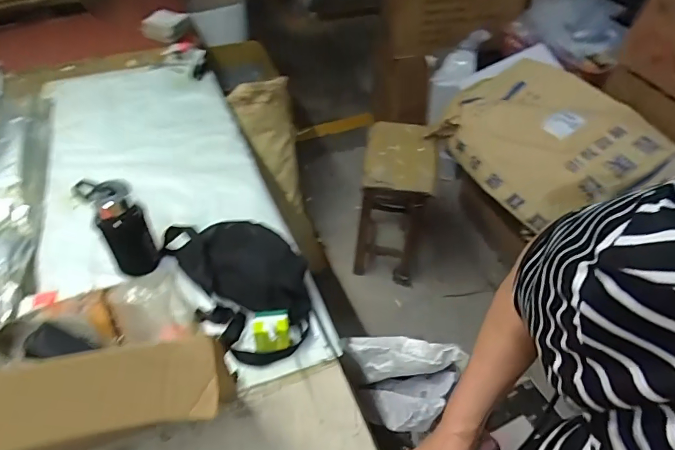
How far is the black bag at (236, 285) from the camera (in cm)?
73.1
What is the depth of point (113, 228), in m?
0.713
